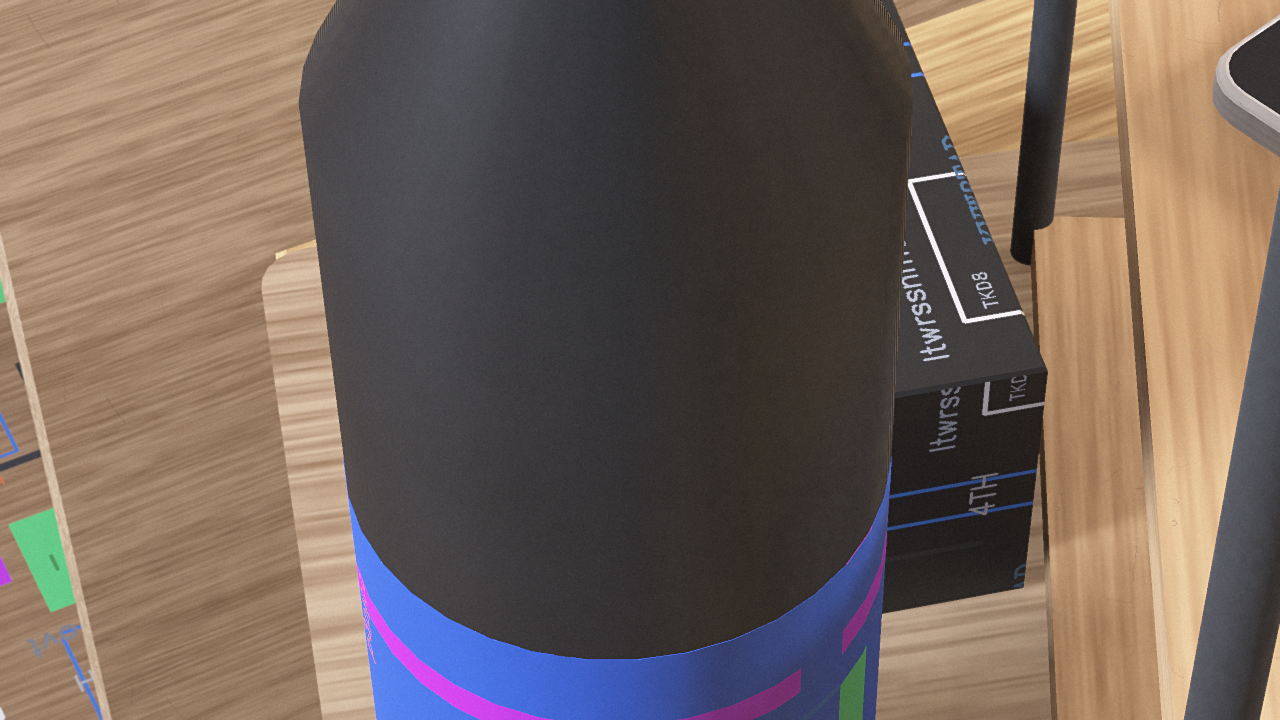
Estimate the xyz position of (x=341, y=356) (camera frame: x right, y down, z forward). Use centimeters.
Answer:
(-4.4, -0.1, 47.4)

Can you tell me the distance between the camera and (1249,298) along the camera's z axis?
51.8 centimetres

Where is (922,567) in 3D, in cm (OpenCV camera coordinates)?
(6.0, 4.4, 67.9)

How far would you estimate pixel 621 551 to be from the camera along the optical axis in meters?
0.468

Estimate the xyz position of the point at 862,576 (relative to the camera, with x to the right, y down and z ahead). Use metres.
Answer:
(0.035, 0.034, 0.508)

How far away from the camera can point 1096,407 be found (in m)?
0.712

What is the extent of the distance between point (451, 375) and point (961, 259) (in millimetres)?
234

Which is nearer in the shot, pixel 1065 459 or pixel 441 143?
pixel 441 143

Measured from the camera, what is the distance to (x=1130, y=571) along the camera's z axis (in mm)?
680

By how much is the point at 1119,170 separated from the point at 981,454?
0.149 m

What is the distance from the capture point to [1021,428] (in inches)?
25.68

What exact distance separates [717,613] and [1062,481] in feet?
0.754

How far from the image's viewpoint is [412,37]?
43.0 centimetres

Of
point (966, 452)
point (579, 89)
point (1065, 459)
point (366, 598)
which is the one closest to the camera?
point (579, 89)

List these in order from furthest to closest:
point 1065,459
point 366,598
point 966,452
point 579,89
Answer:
1. point 1065,459
2. point 966,452
3. point 366,598
4. point 579,89

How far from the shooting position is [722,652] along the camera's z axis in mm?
490

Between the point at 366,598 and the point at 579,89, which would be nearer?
the point at 579,89

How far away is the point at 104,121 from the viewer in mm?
1115

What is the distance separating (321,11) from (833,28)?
708mm

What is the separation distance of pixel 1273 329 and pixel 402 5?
135mm

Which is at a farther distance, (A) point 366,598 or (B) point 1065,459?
(B) point 1065,459

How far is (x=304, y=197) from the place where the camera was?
3.888 ft

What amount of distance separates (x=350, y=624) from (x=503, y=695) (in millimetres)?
194
